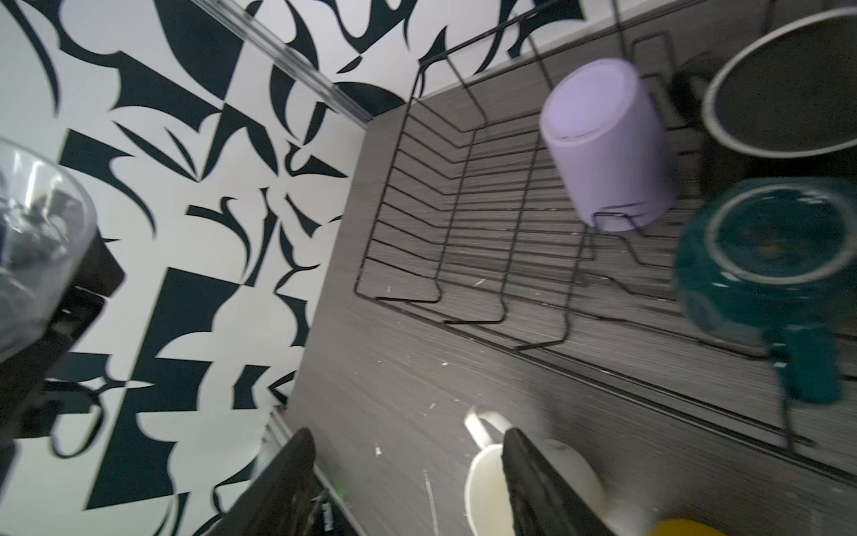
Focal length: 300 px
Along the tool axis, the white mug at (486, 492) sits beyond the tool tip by 8.6 centimetres.
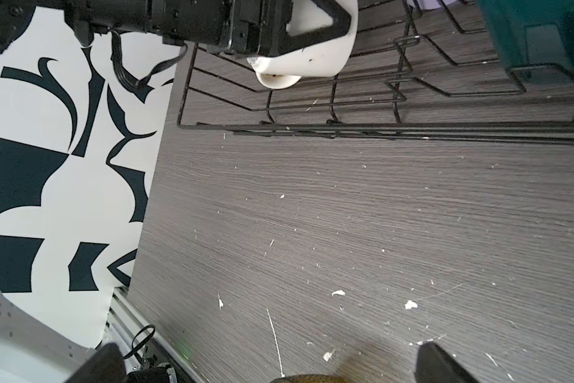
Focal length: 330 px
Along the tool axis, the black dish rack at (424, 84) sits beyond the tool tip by 23.7 centimetres.
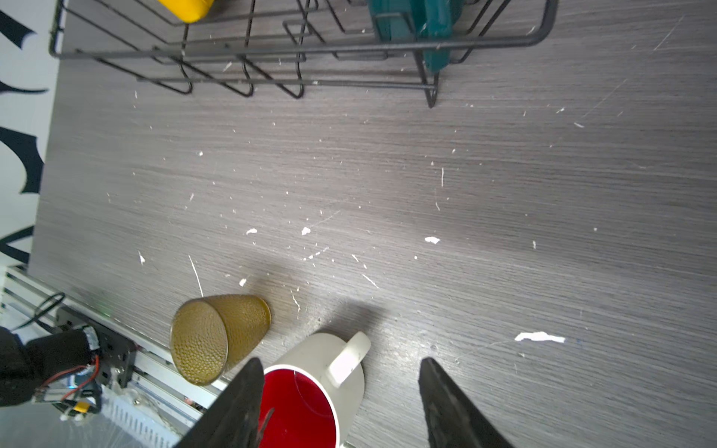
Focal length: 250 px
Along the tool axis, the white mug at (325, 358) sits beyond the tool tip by 8.2 centimetres.
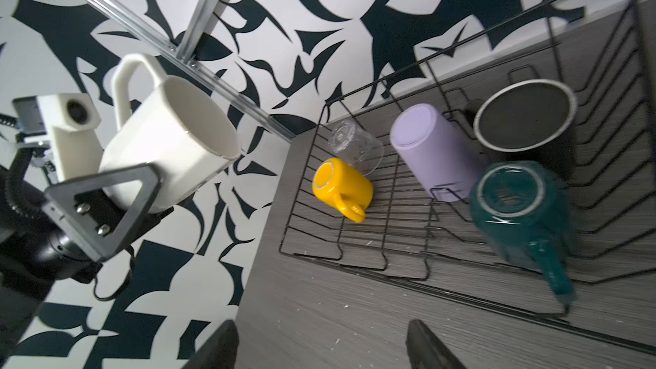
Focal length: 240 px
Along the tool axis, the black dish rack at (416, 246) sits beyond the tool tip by 25.7 centimetres.
